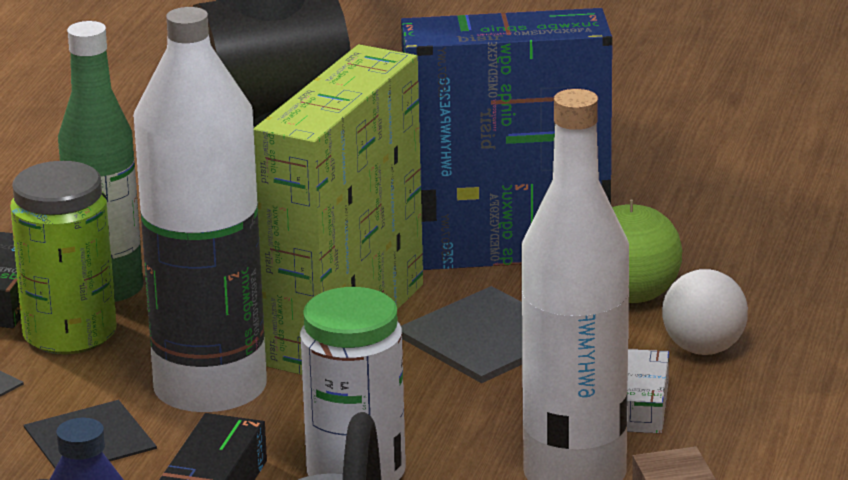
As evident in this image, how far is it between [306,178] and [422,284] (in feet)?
0.795

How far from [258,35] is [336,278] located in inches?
10.06

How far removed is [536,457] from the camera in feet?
7.146

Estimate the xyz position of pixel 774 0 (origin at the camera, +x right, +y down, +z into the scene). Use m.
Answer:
(0.347, -0.237, 2.972)

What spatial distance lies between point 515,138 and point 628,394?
0.286 metres

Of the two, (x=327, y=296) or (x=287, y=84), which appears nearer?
(x=327, y=296)

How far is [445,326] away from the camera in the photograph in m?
2.390

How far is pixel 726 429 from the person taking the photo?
2255mm

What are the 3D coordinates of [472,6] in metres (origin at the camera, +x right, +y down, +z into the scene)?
(0.048, -0.232, 2.975)

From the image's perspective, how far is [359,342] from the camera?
2121 millimetres

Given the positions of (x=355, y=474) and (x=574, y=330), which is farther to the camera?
(x=574, y=330)

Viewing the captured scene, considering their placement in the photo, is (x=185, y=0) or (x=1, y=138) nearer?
(x=1, y=138)

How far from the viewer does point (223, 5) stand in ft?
8.135

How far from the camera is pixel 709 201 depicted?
2588 millimetres

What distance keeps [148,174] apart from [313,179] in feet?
0.412

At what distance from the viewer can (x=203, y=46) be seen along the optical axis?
2.188 meters

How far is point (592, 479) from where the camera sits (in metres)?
2.173

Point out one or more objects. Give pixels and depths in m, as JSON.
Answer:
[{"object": "ball", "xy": [705, 312], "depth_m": 2.314}, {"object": "bottle", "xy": [200, 226], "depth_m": 2.220}]
